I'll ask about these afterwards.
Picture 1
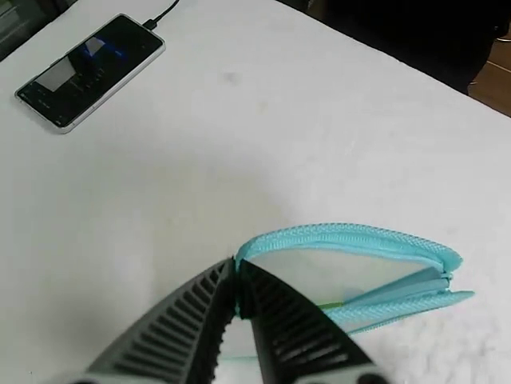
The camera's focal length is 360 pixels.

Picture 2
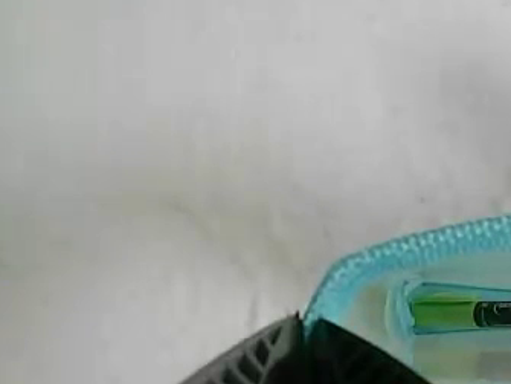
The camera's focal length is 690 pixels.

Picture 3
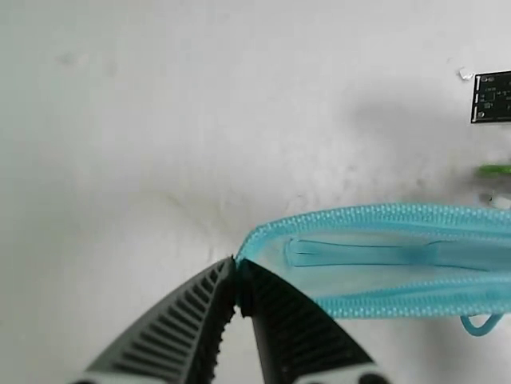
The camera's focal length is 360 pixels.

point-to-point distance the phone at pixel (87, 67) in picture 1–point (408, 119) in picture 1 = 35.3 centimetres
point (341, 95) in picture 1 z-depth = 39.5 centimetres
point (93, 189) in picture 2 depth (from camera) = 31.4 centimetres
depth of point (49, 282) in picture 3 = 30.1 centimetres
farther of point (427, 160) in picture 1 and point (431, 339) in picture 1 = point (427, 160) in picture 1
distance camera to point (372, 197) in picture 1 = 35.7 centimetres
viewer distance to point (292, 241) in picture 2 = 29.6 centimetres
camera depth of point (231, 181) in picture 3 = 29.7 centimetres
